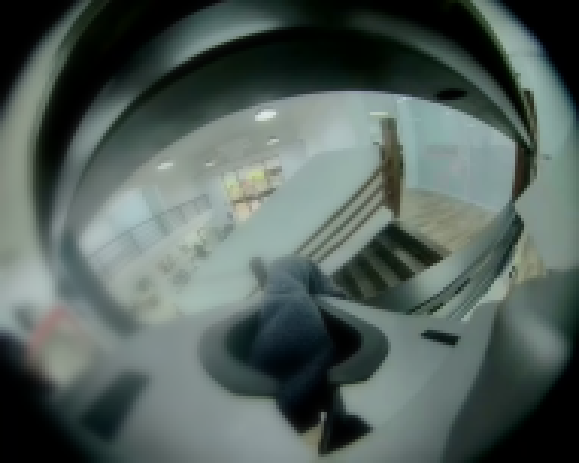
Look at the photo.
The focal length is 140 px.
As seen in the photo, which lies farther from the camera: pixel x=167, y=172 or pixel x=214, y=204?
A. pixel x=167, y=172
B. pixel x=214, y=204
B. pixel x=214, y=204
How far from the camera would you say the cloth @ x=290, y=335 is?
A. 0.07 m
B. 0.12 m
A. 0.07 m
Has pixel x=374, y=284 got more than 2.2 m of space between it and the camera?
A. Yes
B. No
B. No
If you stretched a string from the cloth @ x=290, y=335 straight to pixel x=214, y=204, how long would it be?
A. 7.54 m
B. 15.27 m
A. 7.54 m
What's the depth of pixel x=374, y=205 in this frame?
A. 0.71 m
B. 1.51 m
B. 1.51 m
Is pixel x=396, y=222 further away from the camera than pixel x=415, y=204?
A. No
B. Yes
A. No
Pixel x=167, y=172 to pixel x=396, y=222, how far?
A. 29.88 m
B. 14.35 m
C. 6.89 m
C. 6.89 m
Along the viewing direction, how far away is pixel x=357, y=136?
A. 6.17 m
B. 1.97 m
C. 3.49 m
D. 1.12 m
B. 1.97 m
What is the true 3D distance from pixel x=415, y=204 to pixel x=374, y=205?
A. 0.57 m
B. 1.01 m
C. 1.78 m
B. 1.01 m
